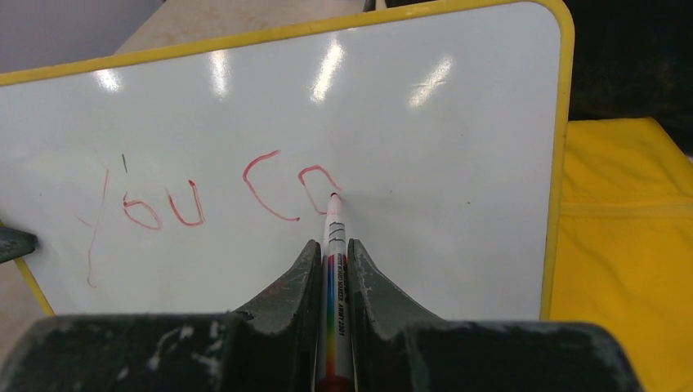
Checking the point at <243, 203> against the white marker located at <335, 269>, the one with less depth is the white marker located at <335, 269>.
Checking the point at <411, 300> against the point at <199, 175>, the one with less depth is the point at <411, 300>.
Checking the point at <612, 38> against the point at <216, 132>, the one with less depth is the point at <216, 132>.
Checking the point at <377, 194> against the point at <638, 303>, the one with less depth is the point at <377, 194>.
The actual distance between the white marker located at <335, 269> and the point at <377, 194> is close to 84 millimeters.
